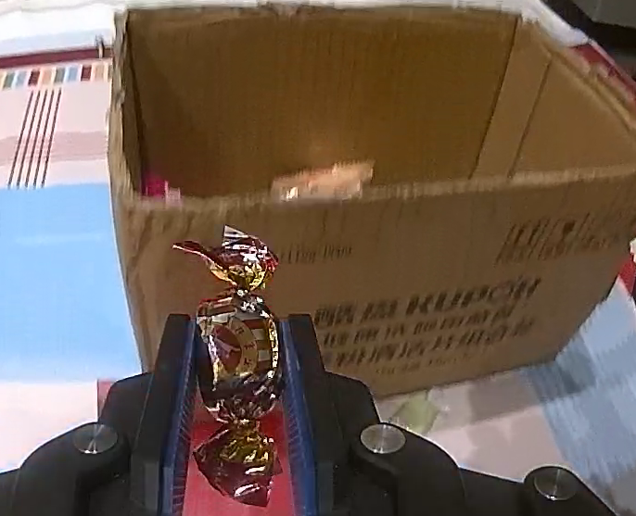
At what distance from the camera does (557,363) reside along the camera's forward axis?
1.076 feet

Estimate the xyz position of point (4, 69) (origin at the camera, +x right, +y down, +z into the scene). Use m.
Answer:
(-0.288, -0.170, 0.448)

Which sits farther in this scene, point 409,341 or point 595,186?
point 409,341

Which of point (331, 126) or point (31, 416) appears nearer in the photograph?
point (31, 416)

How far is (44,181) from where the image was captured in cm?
36.7

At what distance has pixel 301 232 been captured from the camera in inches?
6.99

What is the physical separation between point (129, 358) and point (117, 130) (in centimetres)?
15.5

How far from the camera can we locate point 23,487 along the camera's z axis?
0.06 m

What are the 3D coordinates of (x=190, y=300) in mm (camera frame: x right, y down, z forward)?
(-43, 15, 190)

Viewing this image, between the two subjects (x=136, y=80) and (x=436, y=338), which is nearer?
(x=436, y=338)

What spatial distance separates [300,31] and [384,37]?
4.8 cm

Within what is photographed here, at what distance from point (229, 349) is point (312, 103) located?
229 mm

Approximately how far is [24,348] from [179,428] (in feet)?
0.81

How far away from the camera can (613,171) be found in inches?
7.83

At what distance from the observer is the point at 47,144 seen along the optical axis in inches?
15.44

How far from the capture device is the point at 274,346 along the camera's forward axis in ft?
0.37

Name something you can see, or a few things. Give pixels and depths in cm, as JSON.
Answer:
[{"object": "open cardboard box", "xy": [391, 291], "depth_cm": 21.3}]

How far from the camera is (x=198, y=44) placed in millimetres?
268
